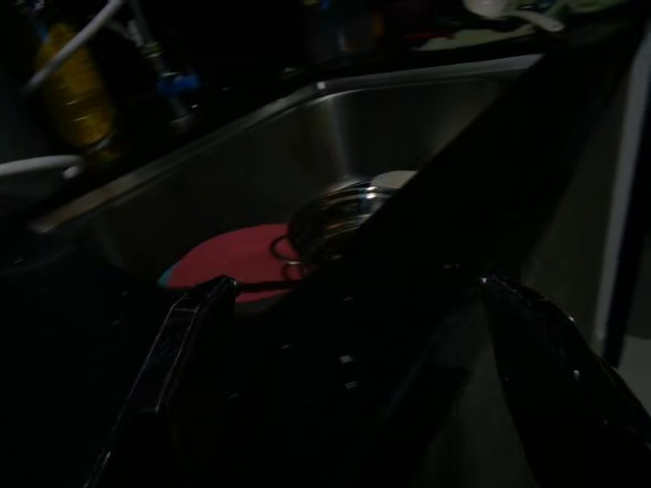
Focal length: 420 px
Input: how far between pixel (536, 299) and pixel (456, 78)
(A) 59.7 cm (B) 90.6 cm (C) 137.6 cm
Output: A
Input: In terms of distance to the camera, which is greater: pixel (330, 144) or pixel (572, 380)?
(A) pixel (330, 144) (B) pixel (572, 380)
Output: A
Input: Work out which of pixel (536, 299) and pixel (355, 39) is closer to the camera.
(A) pixel (355, 39) (B) pixel (536, 299)
Output: B
